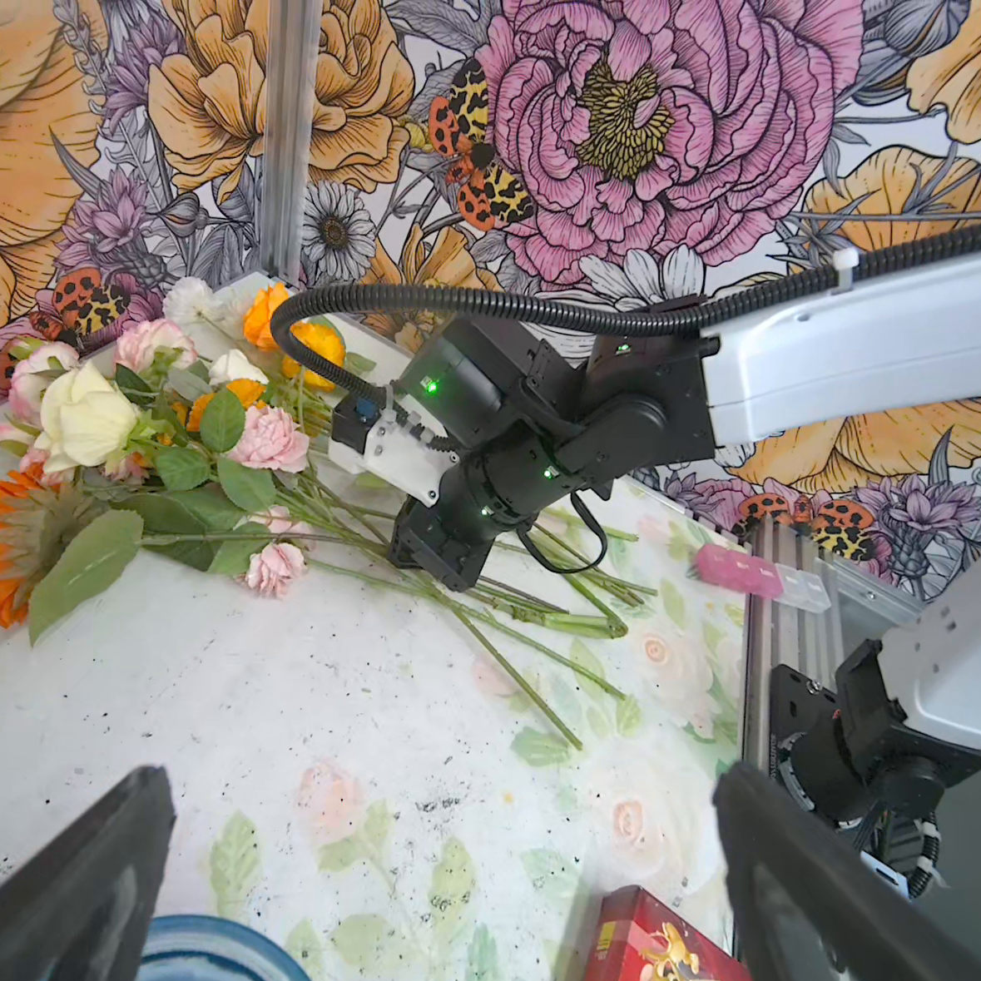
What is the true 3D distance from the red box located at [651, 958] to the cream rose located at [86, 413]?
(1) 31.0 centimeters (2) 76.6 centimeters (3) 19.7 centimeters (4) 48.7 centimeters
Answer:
4
